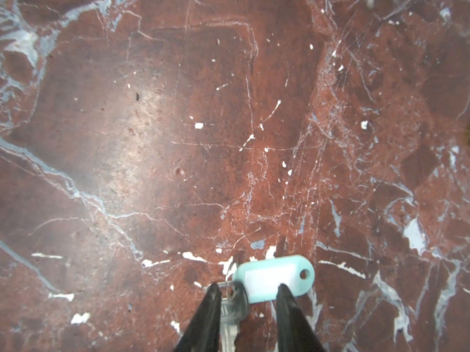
Estimate the left/right move needed to align the gripper with the small key seen at [234, 307]. left 0.2 inches
Looking at this photo, what's the depth of the small key seen at [234, 307]? 4.5 inches
how far sideways is the pale green key seen at [262, 275] from the tool tip right 0.4 inches
In image space from the wrist cam, does the gripper go up or down toward the small key seen at [234, 307]? down
